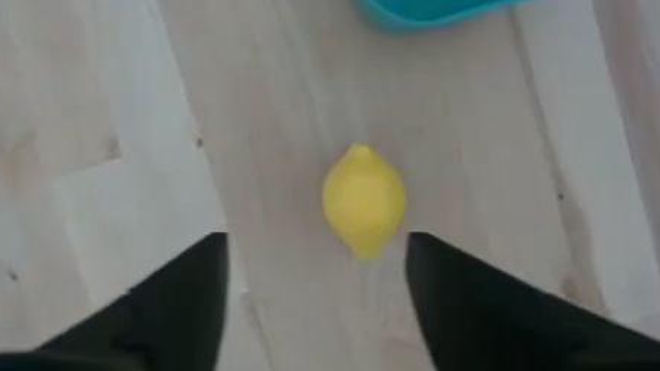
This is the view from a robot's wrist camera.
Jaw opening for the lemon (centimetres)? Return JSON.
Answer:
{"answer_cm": 4.5}
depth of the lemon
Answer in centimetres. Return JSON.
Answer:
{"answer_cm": 23.6}
